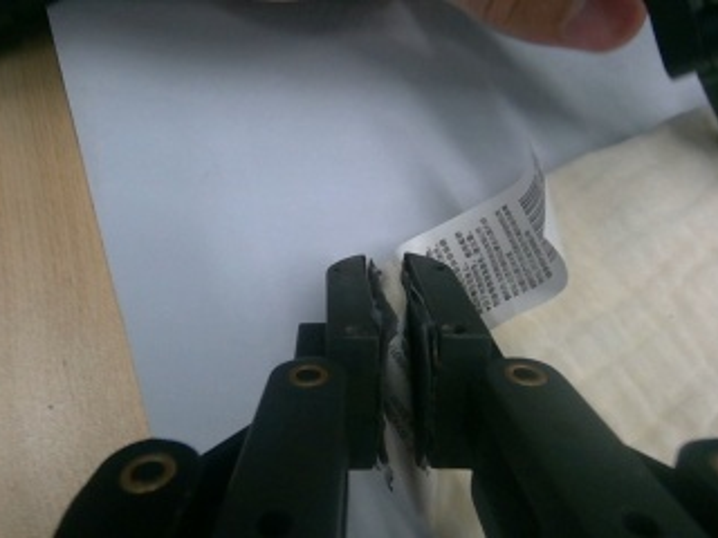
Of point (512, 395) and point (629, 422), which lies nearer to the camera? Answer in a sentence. Point (512, 395) sits closer.
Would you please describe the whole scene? A black gripper is pinching some material in front of a pale, smooth sheet lying on a light wooden surface. A cream cloth lies on the right, with a printed white tag sticking up beside the jaws. Part of a person's finger or thumb shows at the top.
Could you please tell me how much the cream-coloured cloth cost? I'm afraid the photo doesn't show what the cloth cost.
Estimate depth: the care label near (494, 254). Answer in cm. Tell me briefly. About 12.5 centimetres.
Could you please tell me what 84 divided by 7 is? It's 12.
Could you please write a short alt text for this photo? Black gripper jaws pinching material next to a printed white tag and a cream cloth.
